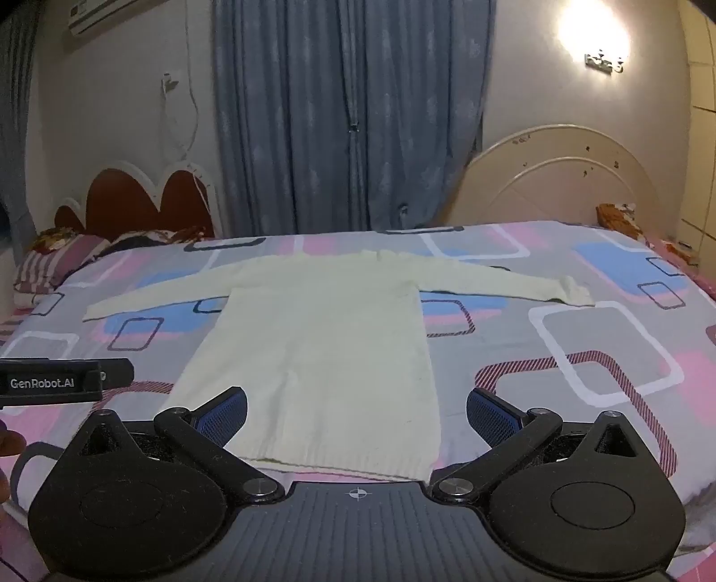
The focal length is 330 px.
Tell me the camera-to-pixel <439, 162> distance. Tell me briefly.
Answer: Estimated at 59.7 in.
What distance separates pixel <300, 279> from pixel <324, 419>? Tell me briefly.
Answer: It comes to 14.5 in.
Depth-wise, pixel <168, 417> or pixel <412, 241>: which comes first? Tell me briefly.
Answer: Pixel <168, 417> is closest.
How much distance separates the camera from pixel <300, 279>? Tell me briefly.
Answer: It's roughly 26.8 in from the lens.
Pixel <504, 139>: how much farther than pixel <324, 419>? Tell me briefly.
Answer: I'd say 44.3 in.
